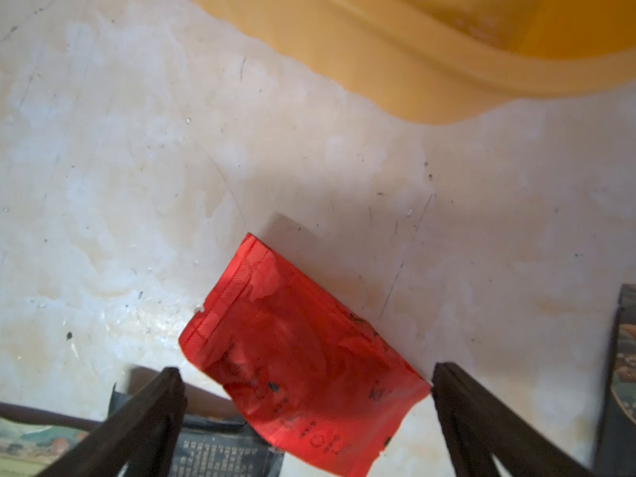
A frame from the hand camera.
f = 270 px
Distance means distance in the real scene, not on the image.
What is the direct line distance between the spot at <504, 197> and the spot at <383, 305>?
Around 2.8 in, point to point.

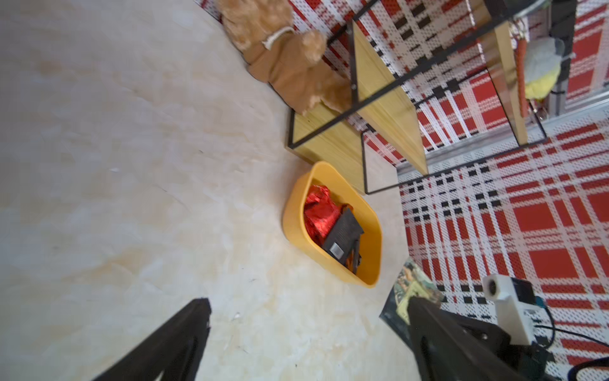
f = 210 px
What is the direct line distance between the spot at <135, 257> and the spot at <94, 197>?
Around 2.8 in, point to point.

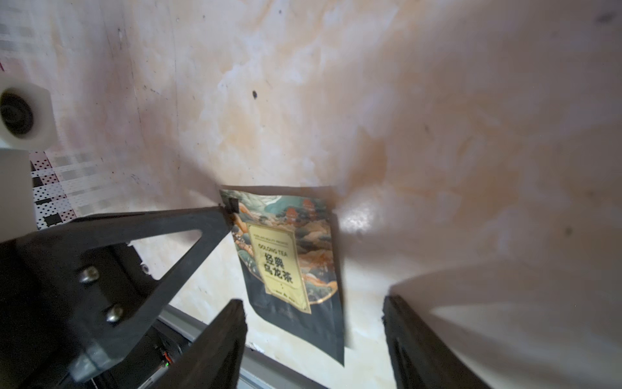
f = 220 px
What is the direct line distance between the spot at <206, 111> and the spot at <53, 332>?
Around 4.7 in, point to point.

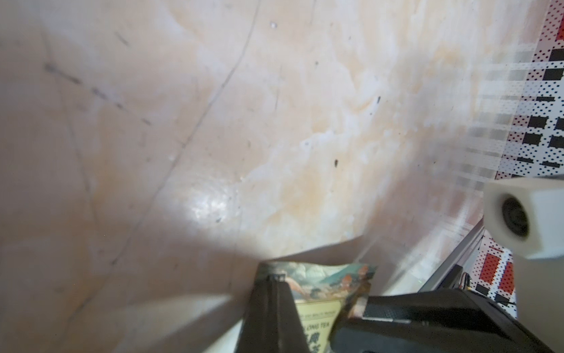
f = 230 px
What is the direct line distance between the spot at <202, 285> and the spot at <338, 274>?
Around 2.9 in, point to point.

